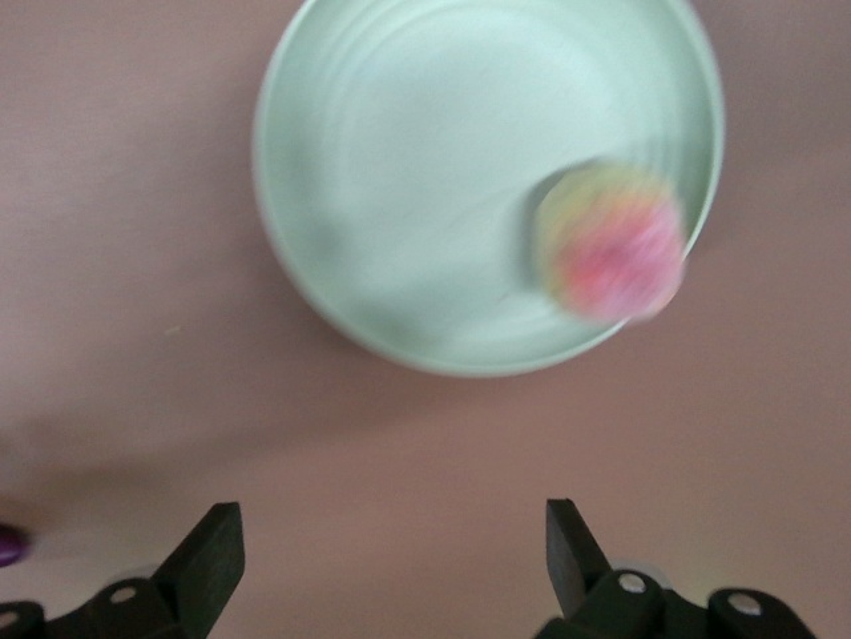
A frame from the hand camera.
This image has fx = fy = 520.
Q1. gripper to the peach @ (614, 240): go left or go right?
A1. It's right for the peach @ (614, 240).

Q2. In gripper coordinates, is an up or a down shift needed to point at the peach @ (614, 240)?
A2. Move the gripper up.

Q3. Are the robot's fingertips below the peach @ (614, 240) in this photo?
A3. Yep.

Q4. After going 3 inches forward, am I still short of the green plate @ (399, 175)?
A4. Yep

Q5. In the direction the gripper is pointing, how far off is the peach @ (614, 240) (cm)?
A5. Still 7.0 centimeters.

